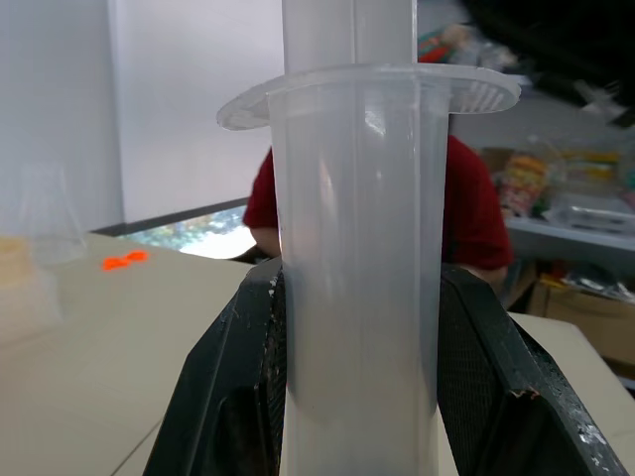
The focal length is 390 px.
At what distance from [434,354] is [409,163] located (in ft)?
0.129

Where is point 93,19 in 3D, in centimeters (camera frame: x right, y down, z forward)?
(-43.5, -43.2, 74.8)

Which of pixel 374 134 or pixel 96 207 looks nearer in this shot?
pixel 374 134

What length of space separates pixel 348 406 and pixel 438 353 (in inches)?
0.85

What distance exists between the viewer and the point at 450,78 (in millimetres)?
70

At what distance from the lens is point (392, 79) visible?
68 millimetres

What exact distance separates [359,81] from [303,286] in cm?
4.1

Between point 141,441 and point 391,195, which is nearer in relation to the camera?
point 391,195

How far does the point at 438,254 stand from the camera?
0.078 m

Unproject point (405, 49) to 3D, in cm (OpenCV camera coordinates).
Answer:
(1.7, -3.8, 7.6)

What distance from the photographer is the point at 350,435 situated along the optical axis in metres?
0.082

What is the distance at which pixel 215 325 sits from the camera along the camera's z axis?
0.227ft

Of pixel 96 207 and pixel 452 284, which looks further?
pixel 96 207

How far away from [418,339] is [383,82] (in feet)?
0.161

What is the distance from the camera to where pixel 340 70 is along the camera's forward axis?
0.068m

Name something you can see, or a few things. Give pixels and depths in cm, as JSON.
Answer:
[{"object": "red shirt", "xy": [476, 214], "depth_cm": 85.6}]

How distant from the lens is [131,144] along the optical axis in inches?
33.50

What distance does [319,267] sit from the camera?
78 mm
